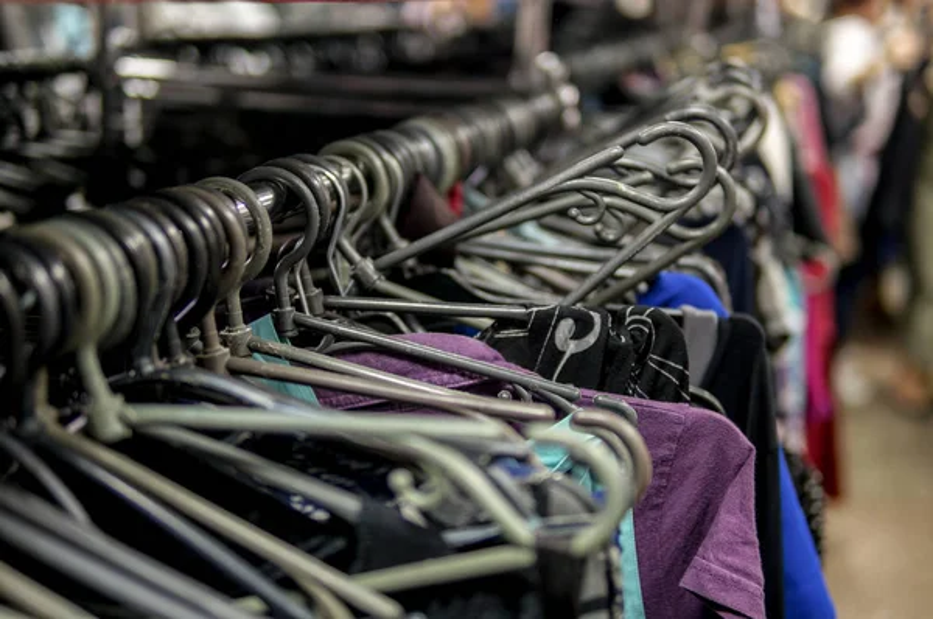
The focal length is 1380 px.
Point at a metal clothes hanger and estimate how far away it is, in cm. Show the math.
Location: (406, 439)
Edges: (145, 406), (621, 500)
Apparent size = √((621 − 145)² + (500 − 406)²) = 485 px
Actual size ≈ 22.6 cm
Distance = focal length × actual size ÷ apparent size = 1380 × 22.6 ÷ 485 = 64.3 cm
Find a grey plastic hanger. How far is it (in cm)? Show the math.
Location: (331, 381)
Edges: (235, 304), (546, 419)
Apparent size = √((546 − 235)² + (419 − 304)²) = 332 px
Actual size ≈ 17.8 cm
Distance = focal length × actual size ÷ apparent size = 1380 × 17.8 ÷ 332 = 74.0 cm
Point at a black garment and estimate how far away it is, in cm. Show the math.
Location: (601, 350)
Edges: (482, 333), (688, 364)
Apparent size = √((688 − 482)² + (364 − 333)²) = 208 px
Actual size ≈ 12.5 cm
Distance = focal length × actual size ÷ apparent size = 1380 × 12.5 ÷ 208 = 82.9 cm
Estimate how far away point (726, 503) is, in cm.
77.8
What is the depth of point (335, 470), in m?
0.716
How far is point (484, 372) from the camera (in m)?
0.768
